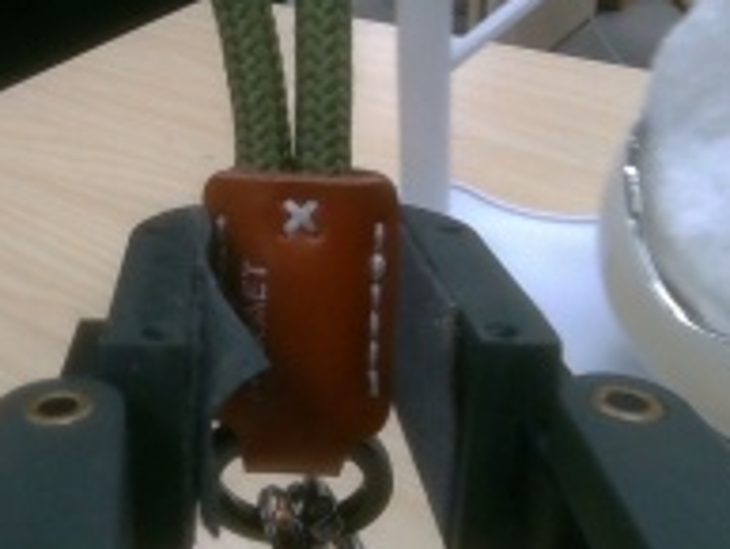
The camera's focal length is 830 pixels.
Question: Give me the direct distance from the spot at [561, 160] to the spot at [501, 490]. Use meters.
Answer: About 0.351 meters apart.

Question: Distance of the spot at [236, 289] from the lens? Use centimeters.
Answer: I'd estimate 8.5 centimeters.

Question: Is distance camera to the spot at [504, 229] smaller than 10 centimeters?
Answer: no

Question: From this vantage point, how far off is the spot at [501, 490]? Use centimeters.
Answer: 7.9 centimeters from the camera.

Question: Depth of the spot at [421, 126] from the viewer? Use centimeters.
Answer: I'd say 31.9 centimeters.

